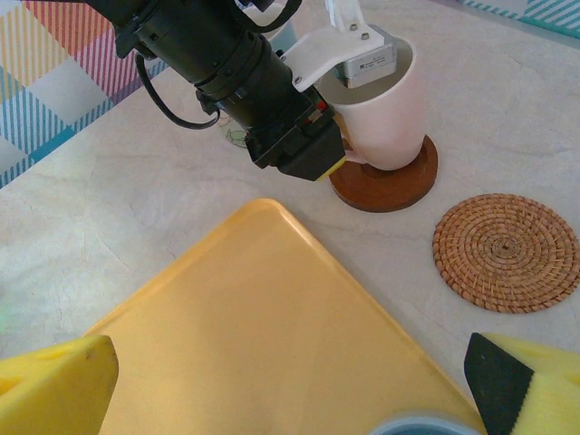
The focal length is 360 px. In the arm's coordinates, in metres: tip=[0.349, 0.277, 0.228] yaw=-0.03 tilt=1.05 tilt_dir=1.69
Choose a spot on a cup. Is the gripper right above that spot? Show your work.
Cup: pixel (381, 115)
Where the gripper would land: (363, 413)
Offset right in the picture ≈ 0.047 m
Offset up in the picture ≈ 0.197 m
Picture right, in the arm's axes = (cos(yaw), sin(yaw)) = (cos(-0.03), sin(-0.03)) = (1.000, -0.030)
Picture up, in the arm's axes = (-sin(yaw), cos(yaw)) = (0.030, 1.000)
Move = offset right × picture right + offset up × picture up = 0.047 × (1.000, -0.030) + 0.197 × (0.030, 1.000) = (0.053, 0.196) m
New position = tip + move = (0.349, 0.277) + (0.053, 0.196) = (0.402, 0.473) m
Distance to move = √(0.053² + 0.196²) = 0.203 m
Lined up (within 0.02 m)? 0.203 ≥ 0.02, so no
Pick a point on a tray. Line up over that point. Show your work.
Tray: pixel (255, 337)
Where the gripper would land: (363, 413)
Offset right in the picture ≈ -0.089 m
Offset up in the picture ≈ 0.063 m
Picture right, in the arm's axes = (cos(yaw), sin(yaw)) = (cos(-0.03), sin(-0.03)) = (1.000, -0.030)
Picture up, in the arm's axes = (-sin(yaw), cos(yaw)) = (0.030, 1.000)
Move = offset right × picture right + offset up × picture up = -0.089 × (1.000, -0.030) + 0.063 × (0.030, 1.000) = (-0.087, 0.066) m
New position = tip + move = (0.349, 0.277) + (-0.087, 0.066) = (0.262, 0.343) m
Distance to move = √((-0.087)² + 0.066²) = 0.109 m
Lined up before moving (within 0.02 m)? 0.109 ≥ 0.02, so no
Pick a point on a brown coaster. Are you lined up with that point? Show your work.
Brown coaster: pixel (367, 188)
Where the gripper would land: (363, 413)
Offset right in the picture ≈ 0.028 m
Offset up in the picture ≈ 0.197 m
Picture right, in the arm's axes = (cos(yaw), sin(yaw)) = (cos(-0.03), sin(-0.03)) = (1.000, -0.030)
Picture up, in the arm's axes = (-sin(yaw), cos(yaw)) = (0.030, 1.000)
Move = offset right × picture right + offset up × picture up = 0.028 × (1.000, -0.030) + 0.197 × (0.030, 1.000) = (0.034, 0.196) m
New position = tip + move = (0.349, 0.277) + (0.034, 0.196) = (0.383, 0.473) m
Distance to move = √(0.034² + 0.196²) = 0.199 m
Lined up (within 0.02 m)? 0.199 ≥ 0.02, so no
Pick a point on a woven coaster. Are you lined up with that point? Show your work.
Woven coaster: pixel (506, 253)
Where the gripper would land: (363, 413)
Offset right in the picture ≈ 0.130 m
Offset up in the picture ≈ 0.112 m
Picture right, in the arm's axes = (cos(yaw), sin(yaw)) = (cos(-0.03), sin(-0.03)) = (1.000, -0.030)
Picture up, in the arm's axes = (-sin(yaw), cos(yaw)) = (0.030, 1.000)
Move = offset right × picture right + offset up × picture up = 0.130 × (1.000, -0.030) + 0.112 × (0.030, 1.000) = (0.133, 0.108) m
New position = tip + move = (0.349, 0.277) + (0.133, 0.108) = (0.482, 0.385) m
Distance to move = √(0.133² + 0.108²) = 0.171 m
Lined up (within 0.02 m)? 0.171 ≥ 0.02, so no
